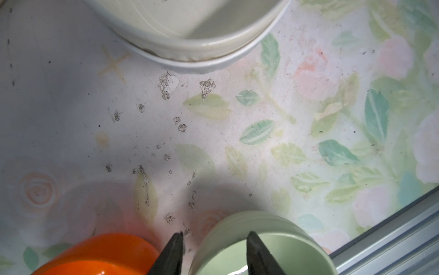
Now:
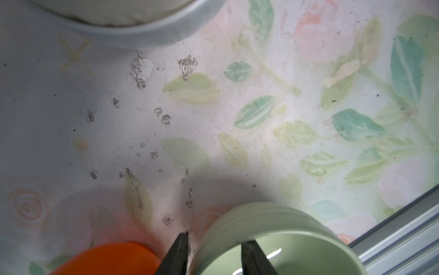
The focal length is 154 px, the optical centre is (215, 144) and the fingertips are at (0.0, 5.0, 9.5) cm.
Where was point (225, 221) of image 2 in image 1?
[227, 223]
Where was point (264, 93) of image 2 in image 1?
[266, 117]
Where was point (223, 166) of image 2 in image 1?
[225, 174]
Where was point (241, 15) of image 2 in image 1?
[254, 55]
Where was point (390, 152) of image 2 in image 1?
[362, 179]
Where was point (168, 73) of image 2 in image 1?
[190, 90]
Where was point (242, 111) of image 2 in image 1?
[247, 130]
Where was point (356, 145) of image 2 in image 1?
[336, 169]
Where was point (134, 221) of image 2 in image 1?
[138, 216]
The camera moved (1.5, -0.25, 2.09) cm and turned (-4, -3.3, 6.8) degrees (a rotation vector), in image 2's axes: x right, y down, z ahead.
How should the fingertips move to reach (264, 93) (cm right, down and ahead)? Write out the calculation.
In image 1: (266, 117)
Lens distortion: small
Without the rotation = (266, 117) rotated by (4, 3.3, -6.8) degrees = (273, 98)
Shift in x = 273 − 264 = 9 px, too small to triangulate
Depth by eye ≈ 12.1 cm
Right of the camera ≈ 3.8 cm
Down from the camera ≈ -3.7 cm
Offset = (right, down, depth) − fingertips = (3.8, -3.7, 12.1) − (0.0, 5.0, 9.5) = (3.8, -8.7, 2.6) cm
Would closing now pinch that exact spot? no
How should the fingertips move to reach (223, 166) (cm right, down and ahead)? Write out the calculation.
In image 1: (225, 174)
Lens distortion: small
Without the rotation = (225, 174) rotated by (4, 3.3, -6.8) degrees = (237, 161)
Shift in x = 237 − 223 = 14 px
Pixels from centre = 237 − 215 = 22 px
Depth = (focal length × move right − pixels from centre × move ahead) / shift = (154 × 1.5 − 22 × 2.09) / 14 = (231 − 45.98) / 14 = 185.02 / 14 = 13.2 cm
Right of the camera = (x − centre x) × depth / focal length = (223 − 215) × 13.2 / 154 = 0.7 cm
Down from the camera = (y − centre y) × depth / focal length = (166 − 144) × 13.2 / 154 = 1.9 cm
Offset = (right, down, depth) − fingertips = (0.7, 1.9, 13.2) − (0.0, 5.0, 9.5) = (0.7, -3.1, 3.7) cm
Would closing now pinch that exact spot? no
